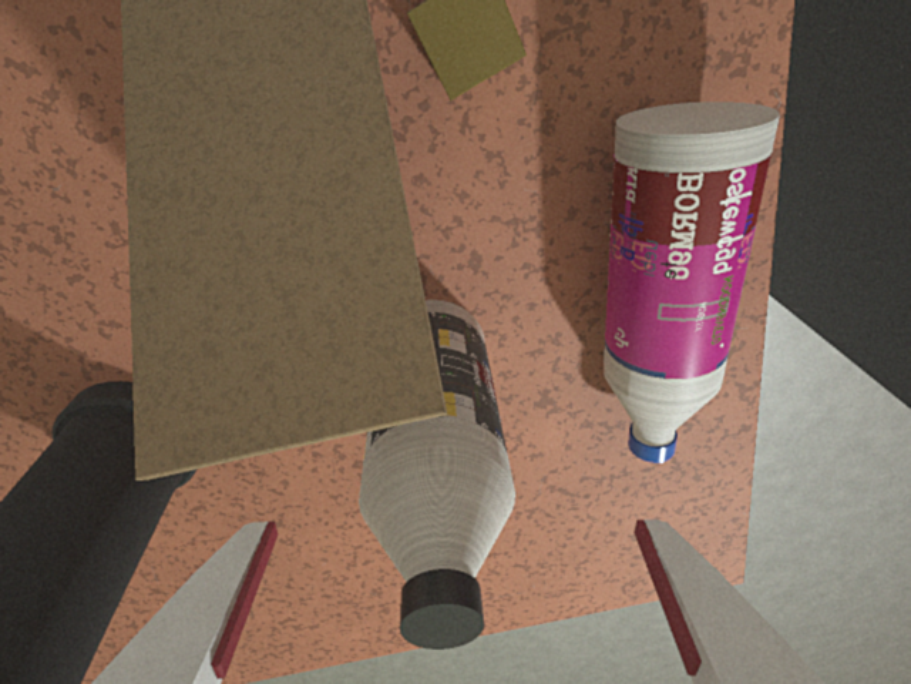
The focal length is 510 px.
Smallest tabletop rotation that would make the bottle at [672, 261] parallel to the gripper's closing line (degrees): 84
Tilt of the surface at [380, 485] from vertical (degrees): 31
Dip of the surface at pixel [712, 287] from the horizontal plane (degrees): 7
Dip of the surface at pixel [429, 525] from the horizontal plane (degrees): 59
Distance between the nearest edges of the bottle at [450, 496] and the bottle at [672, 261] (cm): 6.9
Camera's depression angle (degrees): 57
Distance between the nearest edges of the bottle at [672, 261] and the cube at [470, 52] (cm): 5.3
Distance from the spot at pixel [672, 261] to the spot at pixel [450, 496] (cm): 14.6
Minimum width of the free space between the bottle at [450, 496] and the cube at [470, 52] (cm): 11.6
